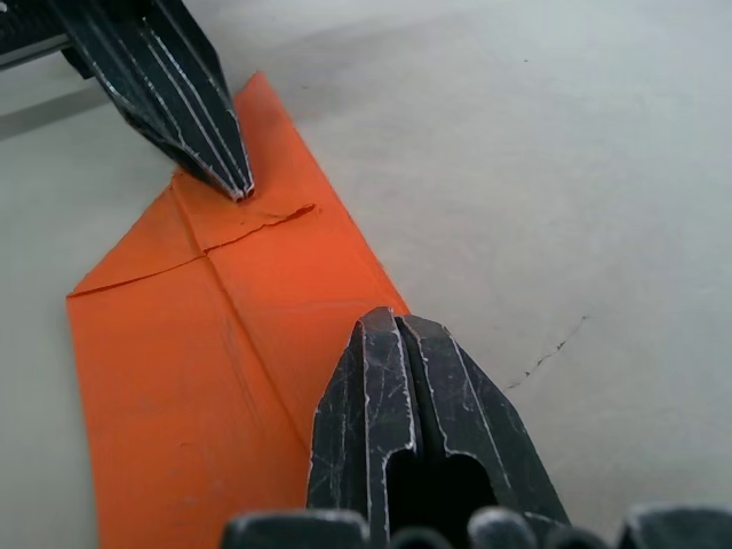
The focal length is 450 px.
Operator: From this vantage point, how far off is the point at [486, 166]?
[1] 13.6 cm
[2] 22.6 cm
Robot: [1] 13.6 cm
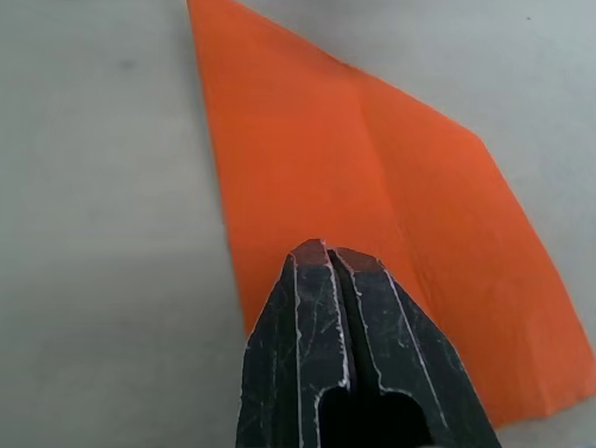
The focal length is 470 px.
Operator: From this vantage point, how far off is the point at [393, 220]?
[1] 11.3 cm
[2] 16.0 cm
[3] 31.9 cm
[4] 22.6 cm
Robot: [1] 11.3 cm
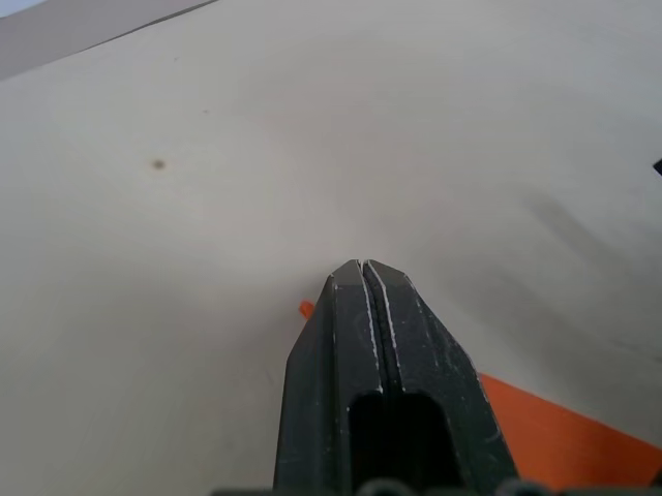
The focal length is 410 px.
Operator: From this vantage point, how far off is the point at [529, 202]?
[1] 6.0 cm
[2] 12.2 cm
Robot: [2] 12.2 cm
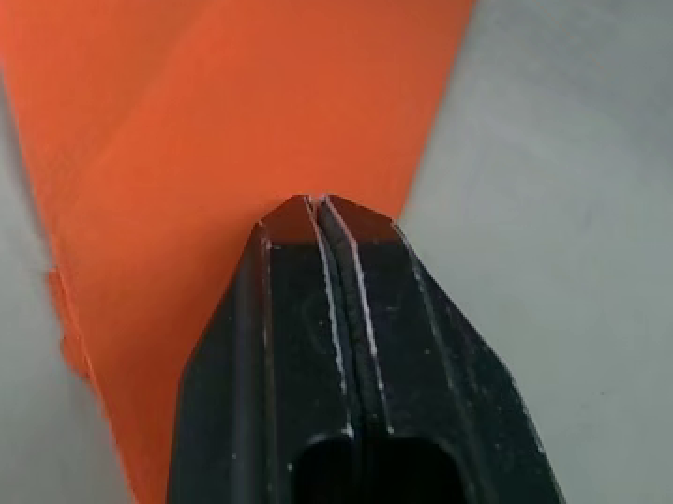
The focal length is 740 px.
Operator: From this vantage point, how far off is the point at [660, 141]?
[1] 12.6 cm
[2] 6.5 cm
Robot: [1] 12.6 cm
